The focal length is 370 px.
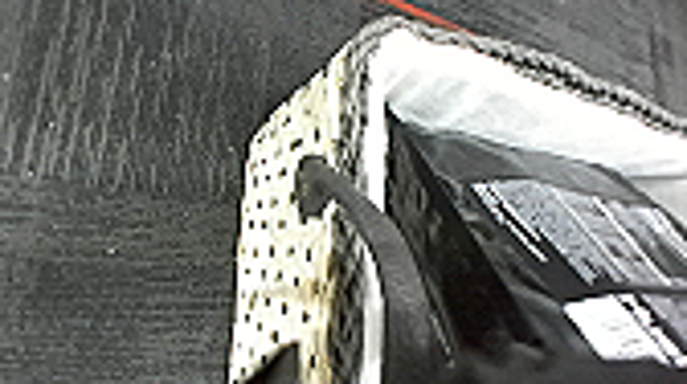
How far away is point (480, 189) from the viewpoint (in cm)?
19.3

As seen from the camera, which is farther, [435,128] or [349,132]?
[435,128]

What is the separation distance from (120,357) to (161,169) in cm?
13.2

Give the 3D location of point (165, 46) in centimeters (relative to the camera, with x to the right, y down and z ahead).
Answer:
(-13.6, -12.2, 28.6)

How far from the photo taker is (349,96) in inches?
6.16

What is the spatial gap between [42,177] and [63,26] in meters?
0.109

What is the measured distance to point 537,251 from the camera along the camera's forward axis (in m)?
0.167

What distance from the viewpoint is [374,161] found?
0.480 ft

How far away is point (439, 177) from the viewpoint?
0.188 m

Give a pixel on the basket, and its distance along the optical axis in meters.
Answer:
(288,255), 0.199 meters

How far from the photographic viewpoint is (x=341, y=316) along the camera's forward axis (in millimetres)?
143

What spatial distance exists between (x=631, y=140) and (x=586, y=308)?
210mm

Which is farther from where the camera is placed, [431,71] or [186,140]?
[186,140]

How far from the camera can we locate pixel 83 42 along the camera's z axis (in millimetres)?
260

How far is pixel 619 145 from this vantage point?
0.291 meters

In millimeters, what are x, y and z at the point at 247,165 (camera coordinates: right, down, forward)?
(-72, -29, 289)

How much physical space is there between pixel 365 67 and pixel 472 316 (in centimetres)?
11.2

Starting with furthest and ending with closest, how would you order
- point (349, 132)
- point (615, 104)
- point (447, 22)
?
point (447, 22) → point (615, 104) → point (349, 132)
